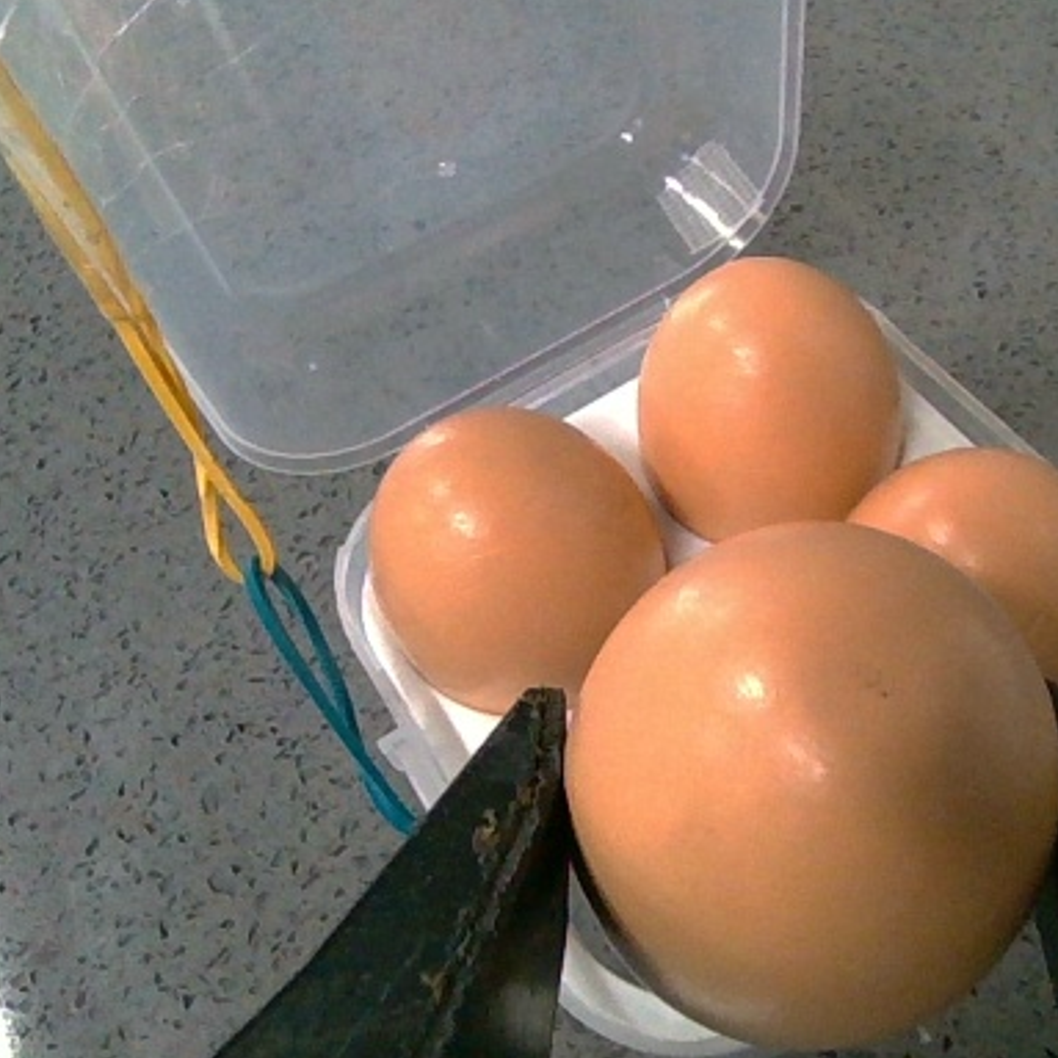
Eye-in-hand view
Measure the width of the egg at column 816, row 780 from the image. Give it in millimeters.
about 39 millimeters
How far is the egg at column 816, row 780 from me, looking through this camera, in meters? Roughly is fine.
about 0.08 meters
